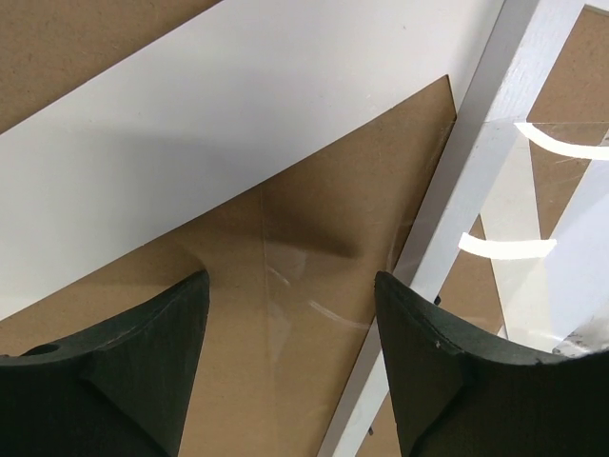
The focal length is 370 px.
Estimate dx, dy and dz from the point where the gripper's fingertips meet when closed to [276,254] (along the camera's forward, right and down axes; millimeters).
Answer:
(1, -6, -10)

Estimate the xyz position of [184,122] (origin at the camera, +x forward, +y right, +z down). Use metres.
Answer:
(0.116, -0.039, -0.035)

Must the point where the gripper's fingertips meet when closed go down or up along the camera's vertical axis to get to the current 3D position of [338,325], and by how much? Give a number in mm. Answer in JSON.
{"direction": "down", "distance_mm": 26}

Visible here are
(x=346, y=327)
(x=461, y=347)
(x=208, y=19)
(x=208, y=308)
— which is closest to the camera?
(x=461, y=347)

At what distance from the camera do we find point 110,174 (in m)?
0.121

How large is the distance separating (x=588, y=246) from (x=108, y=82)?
0.219m

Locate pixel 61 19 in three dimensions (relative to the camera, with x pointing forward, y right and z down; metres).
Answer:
(0.097, -0.065, -0.056)

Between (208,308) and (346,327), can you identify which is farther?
(346,327)

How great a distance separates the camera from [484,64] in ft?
0.399

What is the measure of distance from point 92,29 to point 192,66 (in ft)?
0.087

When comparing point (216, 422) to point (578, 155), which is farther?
point (216, 422)

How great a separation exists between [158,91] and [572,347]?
272 mm

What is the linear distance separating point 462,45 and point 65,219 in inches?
5.69

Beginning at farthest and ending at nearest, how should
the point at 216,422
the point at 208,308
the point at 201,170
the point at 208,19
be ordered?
1. the point at 216,422
2. the point at 208,308
3. the point at 201,170
4. the point at 208,19

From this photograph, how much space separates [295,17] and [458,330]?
95 mm

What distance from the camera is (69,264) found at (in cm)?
13.5

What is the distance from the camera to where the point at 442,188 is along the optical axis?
14.0cm

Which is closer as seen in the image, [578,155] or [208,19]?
[208,19]

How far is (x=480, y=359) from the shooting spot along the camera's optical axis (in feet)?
0.206

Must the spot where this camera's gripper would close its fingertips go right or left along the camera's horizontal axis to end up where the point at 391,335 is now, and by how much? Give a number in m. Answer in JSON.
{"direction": "right", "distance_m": 0.033}

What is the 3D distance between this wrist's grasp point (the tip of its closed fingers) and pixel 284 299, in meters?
0.019

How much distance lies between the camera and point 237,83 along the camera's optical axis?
0.369ft

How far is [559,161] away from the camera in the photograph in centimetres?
15.2

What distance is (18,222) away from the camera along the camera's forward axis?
124 mm

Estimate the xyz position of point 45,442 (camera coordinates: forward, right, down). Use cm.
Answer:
(6.0, -4.3, 3.4)

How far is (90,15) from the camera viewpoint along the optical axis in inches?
3.84

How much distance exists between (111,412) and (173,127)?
0.081 metres
